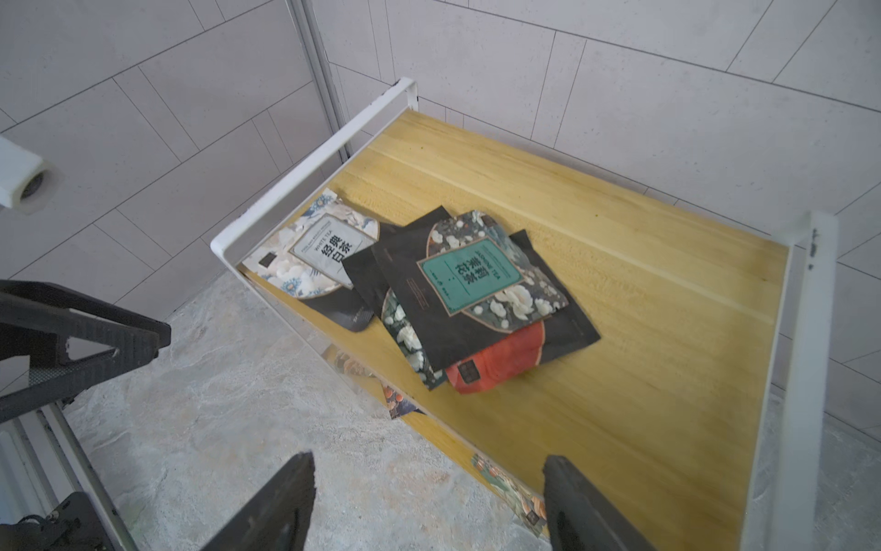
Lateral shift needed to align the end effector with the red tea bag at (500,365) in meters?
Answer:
0.035 right
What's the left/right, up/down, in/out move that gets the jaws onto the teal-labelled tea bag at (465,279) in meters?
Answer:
0.019 right / 0.018 up / 0.092 forward
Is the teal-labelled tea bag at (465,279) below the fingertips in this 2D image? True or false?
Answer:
false
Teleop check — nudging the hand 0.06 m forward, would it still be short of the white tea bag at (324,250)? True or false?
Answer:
true
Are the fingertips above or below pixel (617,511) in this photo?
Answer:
above
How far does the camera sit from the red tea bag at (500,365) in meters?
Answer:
0.151
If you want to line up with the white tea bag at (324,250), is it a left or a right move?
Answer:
left
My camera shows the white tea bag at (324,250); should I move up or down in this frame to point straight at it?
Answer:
up
